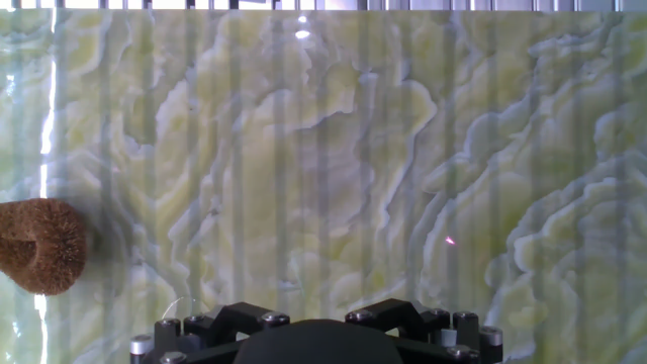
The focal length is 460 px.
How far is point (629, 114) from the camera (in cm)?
43.1
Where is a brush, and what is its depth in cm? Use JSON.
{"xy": [43, 249], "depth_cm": 37.1}
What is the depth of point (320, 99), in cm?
42.6
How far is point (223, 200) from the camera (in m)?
0.425
